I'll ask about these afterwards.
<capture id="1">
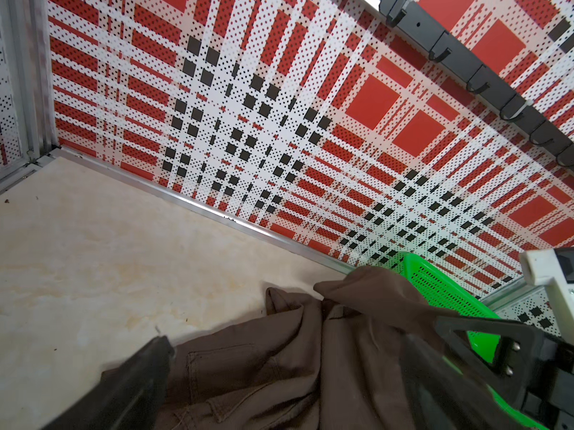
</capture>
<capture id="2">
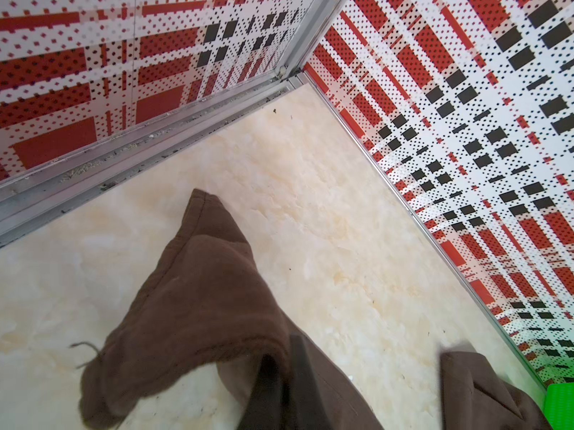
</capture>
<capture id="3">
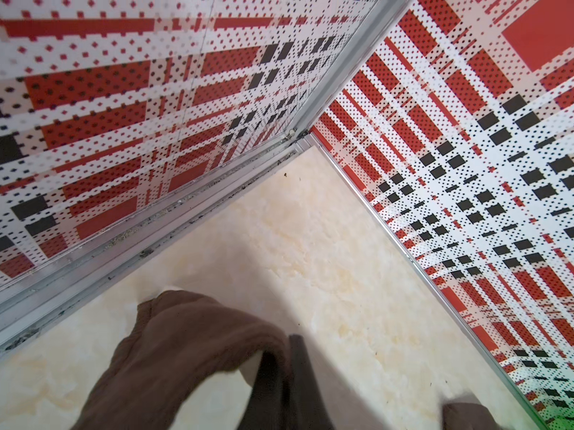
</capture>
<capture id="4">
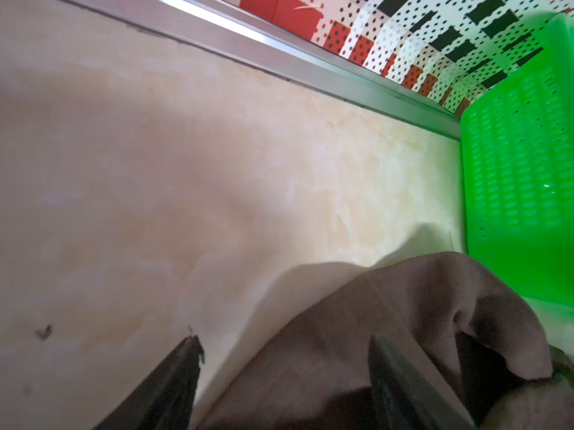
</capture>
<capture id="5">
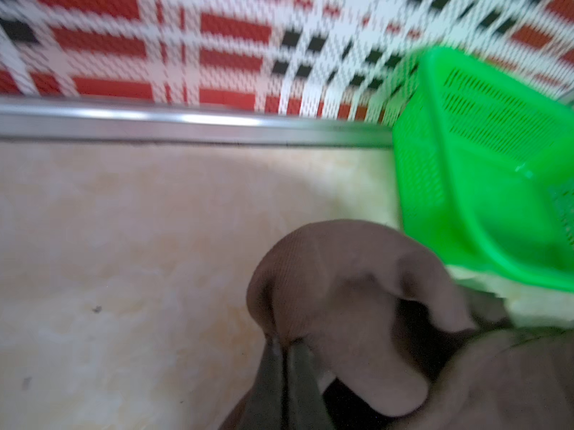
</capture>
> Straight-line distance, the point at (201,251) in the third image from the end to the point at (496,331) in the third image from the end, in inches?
27.1 inches.
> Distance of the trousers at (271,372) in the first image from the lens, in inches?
14.1 inches.
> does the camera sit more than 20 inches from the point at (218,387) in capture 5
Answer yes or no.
No.
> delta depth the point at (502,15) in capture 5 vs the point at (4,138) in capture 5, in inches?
3.5 inches.
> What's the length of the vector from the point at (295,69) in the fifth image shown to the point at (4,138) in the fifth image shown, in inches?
11.0 inches.
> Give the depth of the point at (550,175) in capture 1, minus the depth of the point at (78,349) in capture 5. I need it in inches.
14.1 inches.
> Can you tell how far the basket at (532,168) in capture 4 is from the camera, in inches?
7.9 inches.
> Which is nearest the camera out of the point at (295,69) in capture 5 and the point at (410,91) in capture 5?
The point at (295,69) in capture 5.
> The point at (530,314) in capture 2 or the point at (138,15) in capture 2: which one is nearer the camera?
The point at (138,15) in capture 2.
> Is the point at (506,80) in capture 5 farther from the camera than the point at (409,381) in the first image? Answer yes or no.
Yes.
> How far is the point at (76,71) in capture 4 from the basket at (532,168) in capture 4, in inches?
12.2 inches.
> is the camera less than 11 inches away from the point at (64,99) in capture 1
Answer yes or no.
No.
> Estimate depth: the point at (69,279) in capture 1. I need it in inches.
12.9 inches.
